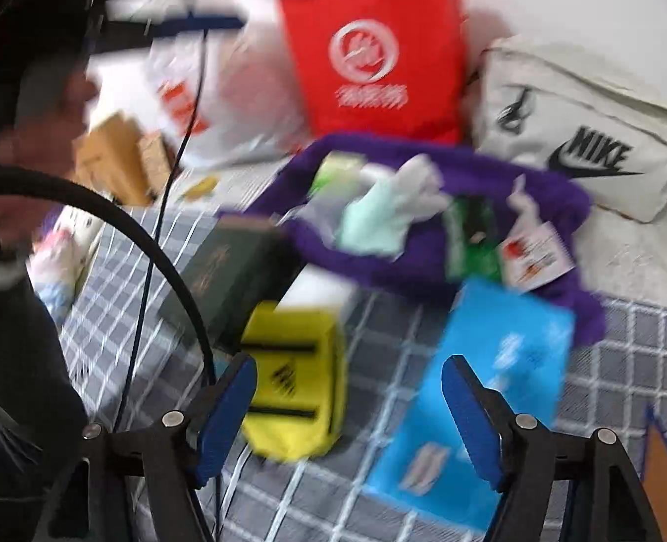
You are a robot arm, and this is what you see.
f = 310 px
Taking depth into account, what's the distance between the surface at column 311, row 149 and the surface at column 498, row 128? Tell me briefly.
Answer:
24.8 centimeters
Taking depth into account, what's the distance between the surface at column 501, row 109 and the surface at column 512, row 111? Tell me briefly.
Answer:
1.5 centimeters
Taking depth into account, what's the distance between the surface at column 537, row 250 and the surface at column 178, row 396? Tell me briefly.
Answer:
35.8 centimeters
For this photo, is the surface at column 178, row 396 or the surface at column 498, row 128 closer to the camera? Answer in a sentence.
Answer:
The surface at column 178, row 396 is the nearer one.
Depth to the surface at column 501, row 109, please. Tell me briefly.
Answer:
Depth: 29.3 centimeters.
I need to know which of the surface at column 416, row 124 and the surface at column 512, row 111 is farther from the camera. Answer in a sentence.
Answer:
The surface at column 416, row 124, it's more distant.
Report the depth value at the surface at column 311, row 149. Tell me briefly.
Answer:
Close to 39.7 centimeters.
